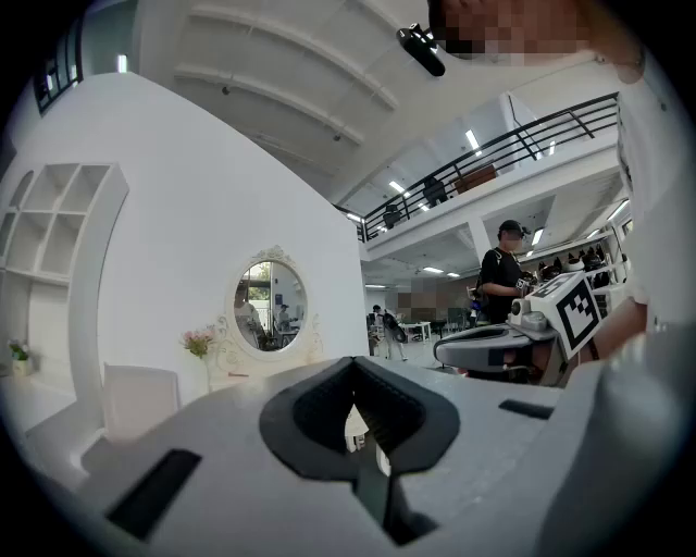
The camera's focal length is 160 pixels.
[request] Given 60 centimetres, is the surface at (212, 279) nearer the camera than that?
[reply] No.
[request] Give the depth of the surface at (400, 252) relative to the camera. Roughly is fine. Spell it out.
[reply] Three hundred seventy-nine centimetres.
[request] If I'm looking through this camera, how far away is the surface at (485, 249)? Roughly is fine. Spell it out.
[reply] Two hundred seven centimetres.
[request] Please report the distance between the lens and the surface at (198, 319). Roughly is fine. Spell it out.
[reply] Sixty-eight centimetres.
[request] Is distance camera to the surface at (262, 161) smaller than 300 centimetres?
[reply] Yes.
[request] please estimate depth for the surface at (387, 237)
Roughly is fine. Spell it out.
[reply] Three hundred fifty-three centimetres.
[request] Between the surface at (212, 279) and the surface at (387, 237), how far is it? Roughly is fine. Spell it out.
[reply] Three hundred thirty-two centimetres.
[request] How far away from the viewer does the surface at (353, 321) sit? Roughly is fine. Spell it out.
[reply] One hundred thirty-nine centimetres.
